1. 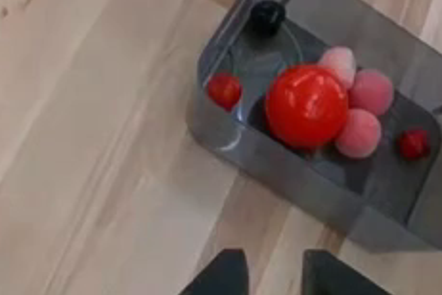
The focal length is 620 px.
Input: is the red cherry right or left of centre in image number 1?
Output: right
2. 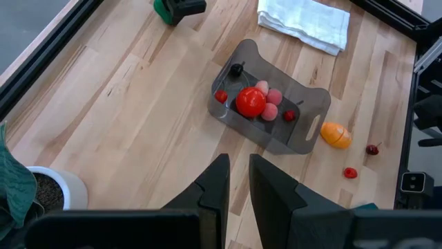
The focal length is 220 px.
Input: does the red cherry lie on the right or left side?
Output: right
